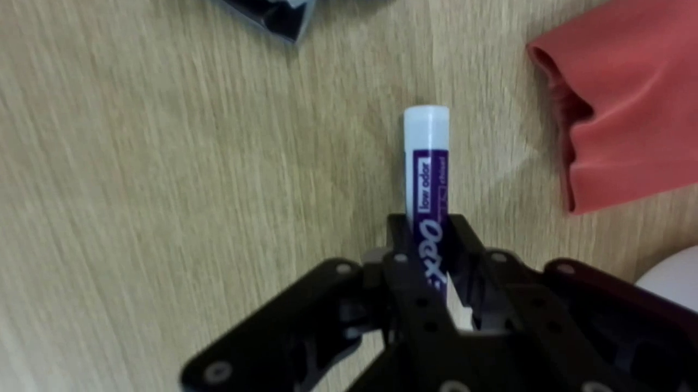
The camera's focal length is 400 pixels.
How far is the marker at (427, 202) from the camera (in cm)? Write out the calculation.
Real span ~ 1.7 cm
Edges: (405, 202), (447, 202)
Span in pixels = 447 - 405 = 42 px
Depth = focal length * real span / span in pixels = 400 * 1.7 / 42 = 16.2 cm
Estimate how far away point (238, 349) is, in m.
0.09
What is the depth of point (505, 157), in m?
0.18
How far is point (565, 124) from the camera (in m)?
0.18
